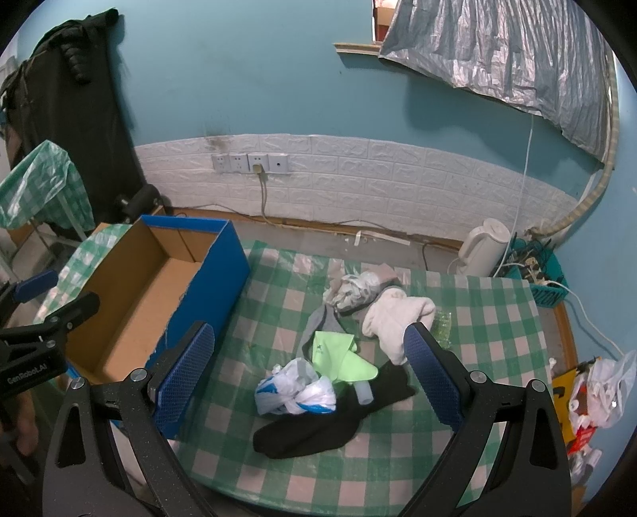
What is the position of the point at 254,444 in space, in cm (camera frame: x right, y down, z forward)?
(-6.2, 21.6, 21.9)

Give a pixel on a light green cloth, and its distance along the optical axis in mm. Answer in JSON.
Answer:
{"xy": [339, 354], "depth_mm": 311}

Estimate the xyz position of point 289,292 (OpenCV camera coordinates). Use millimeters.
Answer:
(-32, 57, 402)

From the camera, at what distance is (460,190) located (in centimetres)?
76.5

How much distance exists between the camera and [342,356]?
31.1 centimetres

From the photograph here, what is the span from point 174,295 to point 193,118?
77.5 cm

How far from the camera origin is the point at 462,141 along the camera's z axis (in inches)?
25.00

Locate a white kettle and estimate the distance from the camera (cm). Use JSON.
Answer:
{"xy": [484, 247], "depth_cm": 69.4}

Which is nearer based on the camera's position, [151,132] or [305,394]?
[305,394]

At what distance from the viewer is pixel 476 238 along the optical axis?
69.2 centimetres

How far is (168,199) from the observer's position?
3.822 feet

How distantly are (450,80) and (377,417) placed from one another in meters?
0.786

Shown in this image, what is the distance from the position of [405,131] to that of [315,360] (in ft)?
2.397

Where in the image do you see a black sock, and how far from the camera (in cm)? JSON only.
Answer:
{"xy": [331, 422], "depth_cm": 25.3}

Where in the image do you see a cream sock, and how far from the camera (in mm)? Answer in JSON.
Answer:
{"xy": [394, 318], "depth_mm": 289}

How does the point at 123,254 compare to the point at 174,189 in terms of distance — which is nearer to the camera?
the point at 123,254

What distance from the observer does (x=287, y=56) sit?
0.575 metres

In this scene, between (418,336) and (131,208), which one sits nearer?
(418,336)

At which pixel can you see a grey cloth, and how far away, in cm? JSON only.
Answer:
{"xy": [323, 322], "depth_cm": 36.2}

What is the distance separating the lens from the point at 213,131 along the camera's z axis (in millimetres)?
828

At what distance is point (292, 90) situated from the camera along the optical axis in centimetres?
66.4

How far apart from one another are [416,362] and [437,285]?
1.150ft

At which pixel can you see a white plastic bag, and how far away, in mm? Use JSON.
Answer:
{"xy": [297, 392], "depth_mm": 250}
